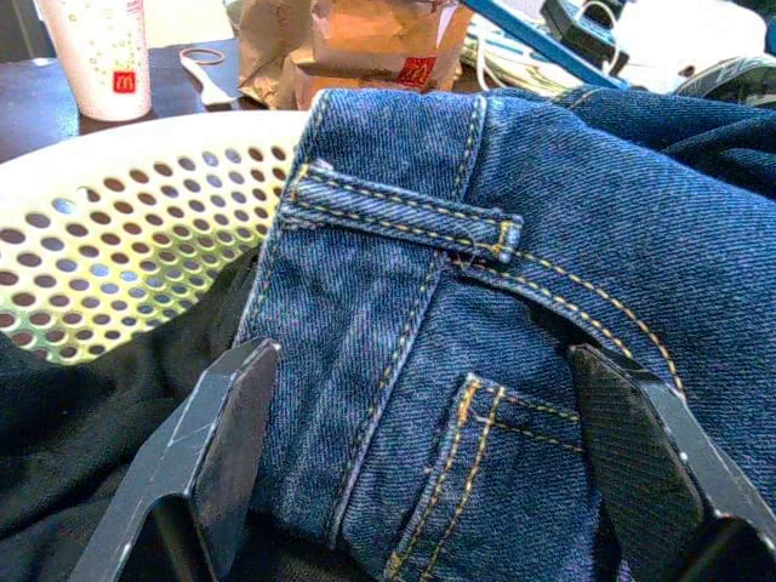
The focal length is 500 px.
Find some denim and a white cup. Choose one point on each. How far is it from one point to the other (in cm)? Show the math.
Denim: at (458, 237), depth ≈ 11.6 cm
White cup: at (98, 35), depth ≈ 35.7 cm
Difference in the image plane ≈ 28.3 cm
Depth difference = 35.7 - 11.6 = 24.1 cm
Total distance = sqrt(difference in the image plane^2 + depth difference^2) = sqrt(28.3^2 + 24.1^2) = 37.2 cm
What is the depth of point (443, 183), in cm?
12.1
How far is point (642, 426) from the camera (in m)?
0.08
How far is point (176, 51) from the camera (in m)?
0.55
